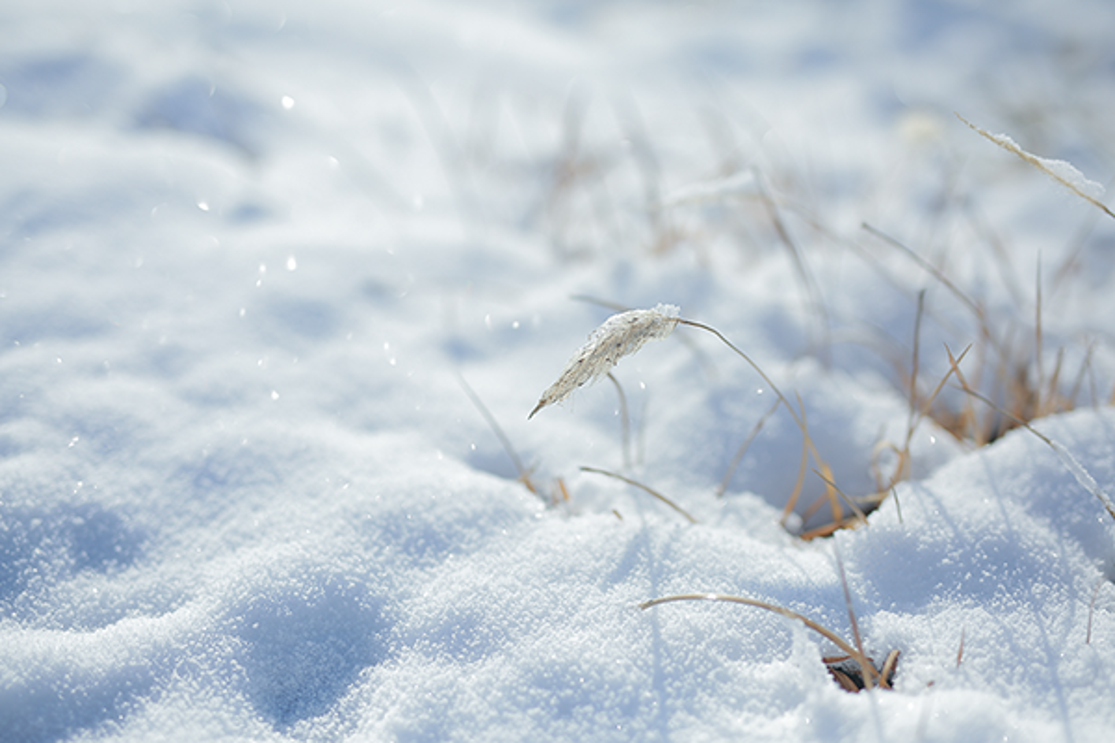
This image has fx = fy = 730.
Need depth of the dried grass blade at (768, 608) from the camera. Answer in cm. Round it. approximately 20 cm
